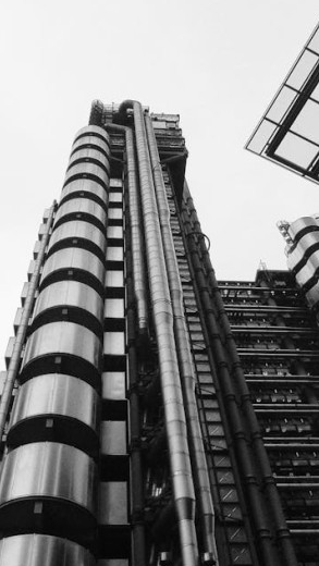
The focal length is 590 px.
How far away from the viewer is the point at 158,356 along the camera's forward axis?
2946 cm

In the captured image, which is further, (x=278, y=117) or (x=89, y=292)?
(x=89, y=292)

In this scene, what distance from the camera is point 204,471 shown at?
22658 mm

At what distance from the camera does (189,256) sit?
43416 millimetres

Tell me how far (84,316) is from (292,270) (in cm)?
2417

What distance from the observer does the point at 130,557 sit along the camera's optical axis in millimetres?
24974

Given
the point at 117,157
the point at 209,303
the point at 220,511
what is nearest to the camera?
the point at 220,511

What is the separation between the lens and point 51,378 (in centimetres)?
2745

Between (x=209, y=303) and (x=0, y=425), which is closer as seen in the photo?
(x=0, y=425)

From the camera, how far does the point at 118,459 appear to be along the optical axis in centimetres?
2840

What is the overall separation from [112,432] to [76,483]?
259 inches

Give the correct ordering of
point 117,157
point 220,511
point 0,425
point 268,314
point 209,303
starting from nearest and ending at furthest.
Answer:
point 220,511, point 0,425, point 209,303, point 268,314, point 117,157

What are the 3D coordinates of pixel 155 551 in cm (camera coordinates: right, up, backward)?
(-18, -1106, -2382)

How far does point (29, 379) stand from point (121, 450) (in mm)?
5756

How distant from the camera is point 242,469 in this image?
2713 centimetres

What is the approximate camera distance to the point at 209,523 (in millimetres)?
21045

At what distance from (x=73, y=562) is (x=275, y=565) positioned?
8.23 meters

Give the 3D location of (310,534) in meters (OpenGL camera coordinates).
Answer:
(7.11, -11.88, -27.52)

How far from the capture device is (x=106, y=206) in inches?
1785

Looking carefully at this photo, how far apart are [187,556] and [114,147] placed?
46.4 metres

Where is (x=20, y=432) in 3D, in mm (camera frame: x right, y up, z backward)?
(-6273, -6751, -26145)

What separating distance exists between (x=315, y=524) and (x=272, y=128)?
18793 millimetres
